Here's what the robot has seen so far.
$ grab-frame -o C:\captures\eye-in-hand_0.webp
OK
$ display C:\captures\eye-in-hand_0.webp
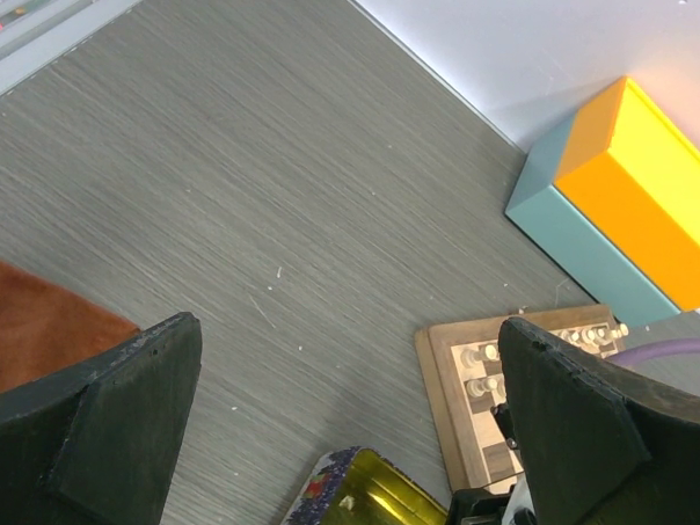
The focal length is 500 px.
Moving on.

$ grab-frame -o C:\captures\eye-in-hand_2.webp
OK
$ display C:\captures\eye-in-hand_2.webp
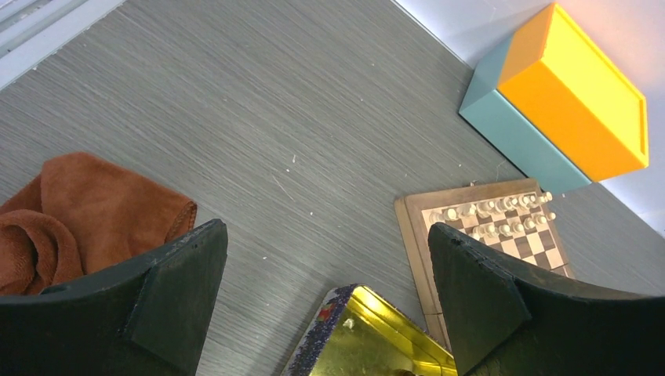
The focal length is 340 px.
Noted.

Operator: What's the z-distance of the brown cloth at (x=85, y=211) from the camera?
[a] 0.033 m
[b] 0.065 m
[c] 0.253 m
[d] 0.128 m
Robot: [c] 0.253 m
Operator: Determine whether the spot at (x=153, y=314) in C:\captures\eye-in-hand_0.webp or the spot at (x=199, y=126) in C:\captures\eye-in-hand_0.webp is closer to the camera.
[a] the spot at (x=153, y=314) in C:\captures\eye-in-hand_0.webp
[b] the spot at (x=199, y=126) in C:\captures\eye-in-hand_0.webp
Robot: [a] the spot at (x=153, y=314) in C:\captures\eye-in-hand_0.webp
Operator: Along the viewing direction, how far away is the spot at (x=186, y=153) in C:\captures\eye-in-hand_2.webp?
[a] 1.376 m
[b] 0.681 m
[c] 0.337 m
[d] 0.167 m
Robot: [c] 0.337 m
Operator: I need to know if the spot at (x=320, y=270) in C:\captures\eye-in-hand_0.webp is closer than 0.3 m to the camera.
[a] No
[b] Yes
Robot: [a] No
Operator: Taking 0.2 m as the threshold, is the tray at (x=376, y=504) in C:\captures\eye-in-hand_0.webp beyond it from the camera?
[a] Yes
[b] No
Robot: [a] Yes
